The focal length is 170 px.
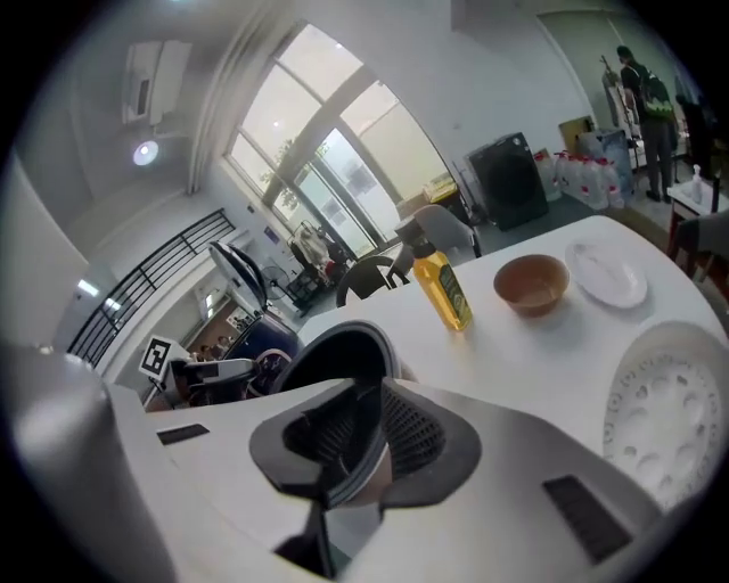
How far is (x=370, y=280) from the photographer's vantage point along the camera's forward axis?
1.489 m

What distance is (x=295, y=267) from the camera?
5083mm

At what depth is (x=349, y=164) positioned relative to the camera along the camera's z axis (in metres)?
2.915

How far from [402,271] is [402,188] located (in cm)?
264.0

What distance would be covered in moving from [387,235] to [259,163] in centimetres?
386.3

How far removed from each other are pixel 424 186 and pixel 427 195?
0.404m

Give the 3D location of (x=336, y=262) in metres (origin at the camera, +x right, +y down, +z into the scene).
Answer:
(-0.761, -0.812, 4.089)

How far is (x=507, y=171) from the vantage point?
1.278m

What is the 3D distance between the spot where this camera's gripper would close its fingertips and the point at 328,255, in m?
4.194

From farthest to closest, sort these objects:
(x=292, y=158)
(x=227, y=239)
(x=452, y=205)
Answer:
(x=227, y=239) → (x=292, y=158) → (x=452, y=205)

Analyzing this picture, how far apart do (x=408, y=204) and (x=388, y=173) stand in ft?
2.862

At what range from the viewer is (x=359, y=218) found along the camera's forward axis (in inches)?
143.77

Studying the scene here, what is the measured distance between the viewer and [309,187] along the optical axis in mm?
3486

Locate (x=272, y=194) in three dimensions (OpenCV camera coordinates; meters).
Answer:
(-2.519, -2.699, 3.848)

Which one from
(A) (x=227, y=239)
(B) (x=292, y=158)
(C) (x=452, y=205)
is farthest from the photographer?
(A) (x=227, y=239)

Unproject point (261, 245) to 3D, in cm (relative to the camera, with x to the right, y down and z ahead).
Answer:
(-341.6, -162.6, 491.6)

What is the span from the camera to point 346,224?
3880mm

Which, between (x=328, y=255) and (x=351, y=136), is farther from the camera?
(x=328, y=255)

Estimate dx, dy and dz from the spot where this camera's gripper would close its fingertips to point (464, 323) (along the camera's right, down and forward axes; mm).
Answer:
(228, 11, 261)

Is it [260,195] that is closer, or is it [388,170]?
[388,170]

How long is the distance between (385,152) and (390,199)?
35.76 inches

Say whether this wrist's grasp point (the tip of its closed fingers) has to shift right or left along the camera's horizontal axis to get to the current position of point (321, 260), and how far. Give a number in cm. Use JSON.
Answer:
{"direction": "left", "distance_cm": 113.3}

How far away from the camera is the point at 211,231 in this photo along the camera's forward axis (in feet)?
13.362

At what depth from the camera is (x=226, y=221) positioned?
447.6 cm

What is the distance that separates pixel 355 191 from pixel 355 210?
0.396 metres

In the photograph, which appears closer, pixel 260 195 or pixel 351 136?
pixel 351 136
